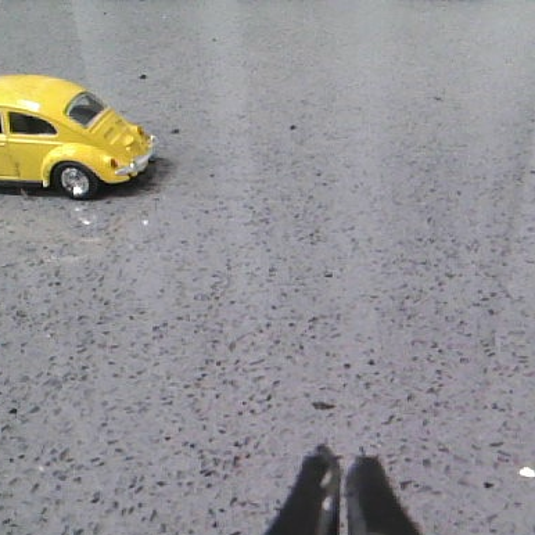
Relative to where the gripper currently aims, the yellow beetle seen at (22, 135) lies 129 millimetres left and 43 millimetres up.
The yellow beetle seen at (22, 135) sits 280 millimetres from the camera.
